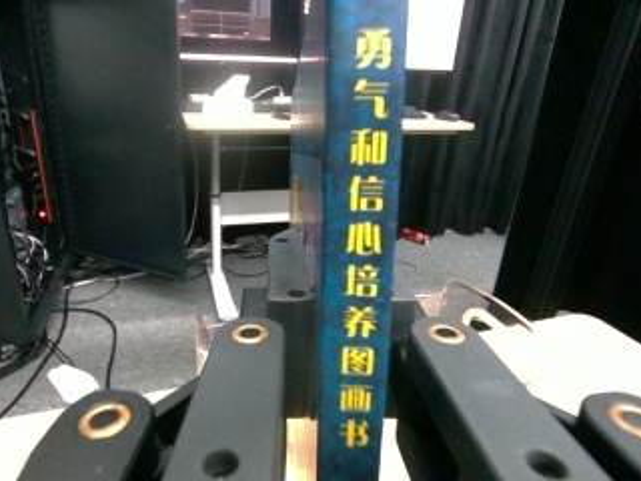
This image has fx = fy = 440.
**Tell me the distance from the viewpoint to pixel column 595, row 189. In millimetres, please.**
approximately 1419 millimetres

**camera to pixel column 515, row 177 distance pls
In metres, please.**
approximately 2.578 metres

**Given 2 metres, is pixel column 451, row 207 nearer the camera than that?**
no

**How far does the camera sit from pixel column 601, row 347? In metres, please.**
approximately 0.589 metres

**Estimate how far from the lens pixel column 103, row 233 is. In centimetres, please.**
approximately 172.1 centimetres

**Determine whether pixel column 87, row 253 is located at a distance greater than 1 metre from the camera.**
yes

